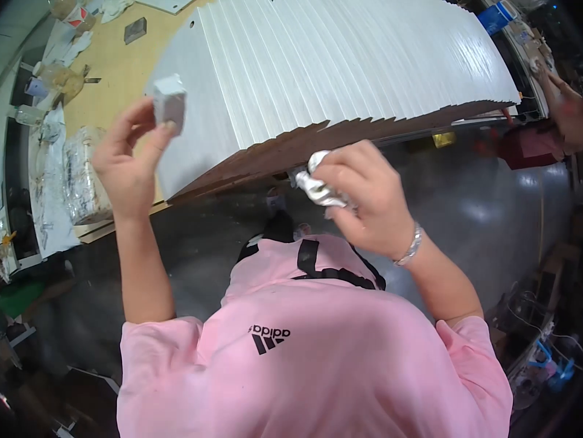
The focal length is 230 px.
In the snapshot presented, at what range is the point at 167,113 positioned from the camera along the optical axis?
0.535 ft

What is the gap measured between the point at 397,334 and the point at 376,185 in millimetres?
154

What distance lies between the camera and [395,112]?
0.26m

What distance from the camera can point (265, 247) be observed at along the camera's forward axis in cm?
46.4

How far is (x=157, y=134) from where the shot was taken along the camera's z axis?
165 mm

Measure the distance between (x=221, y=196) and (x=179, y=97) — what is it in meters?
1.17

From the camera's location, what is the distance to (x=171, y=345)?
0.21m

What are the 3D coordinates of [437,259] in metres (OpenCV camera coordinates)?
(0.178, 0.050, 0.228)

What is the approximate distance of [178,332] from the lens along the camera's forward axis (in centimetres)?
24.2

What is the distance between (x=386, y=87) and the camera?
25.5 centimetres

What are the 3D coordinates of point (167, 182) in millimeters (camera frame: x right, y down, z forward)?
(-240, -69, 383)

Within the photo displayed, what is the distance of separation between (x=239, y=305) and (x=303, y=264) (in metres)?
0.14

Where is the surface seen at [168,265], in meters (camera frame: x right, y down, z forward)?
(-0.863, 0.339, 1.397)

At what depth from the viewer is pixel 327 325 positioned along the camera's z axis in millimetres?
204

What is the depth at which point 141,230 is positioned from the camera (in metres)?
0.20
